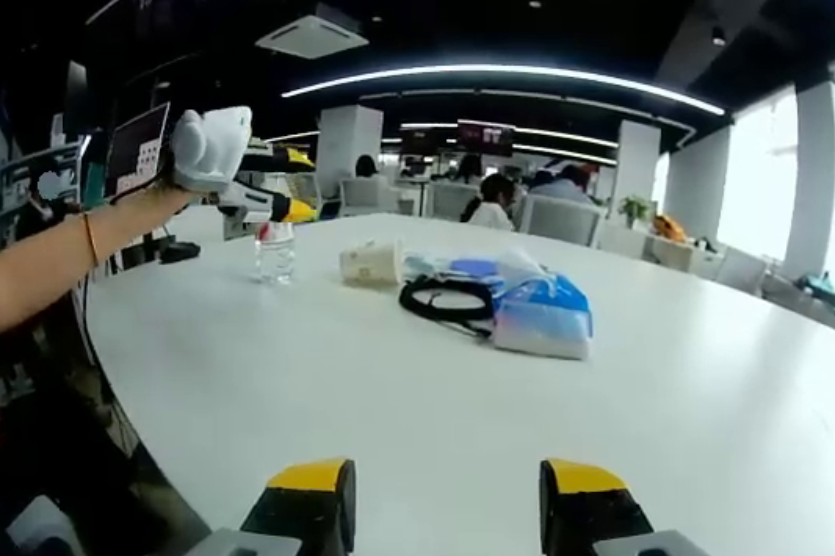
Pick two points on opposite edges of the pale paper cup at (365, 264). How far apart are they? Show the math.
Actual size ≈ 8.8 cm
Edge pixels: (340, 264), (401, 264)
Apparent size = 401 - 340 = 61 px
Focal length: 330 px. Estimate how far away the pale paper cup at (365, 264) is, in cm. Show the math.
Depth = focal length × actual size / apparent size = 330 × 8.8 / 61 = 47.6 cm
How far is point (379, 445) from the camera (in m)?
0.198
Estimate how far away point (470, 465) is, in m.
0.188
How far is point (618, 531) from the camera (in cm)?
5.8
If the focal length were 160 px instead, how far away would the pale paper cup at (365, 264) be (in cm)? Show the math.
Depth = focal length × actual size / apparent size = 160 × 8.8 / 61 = 23.1 cm
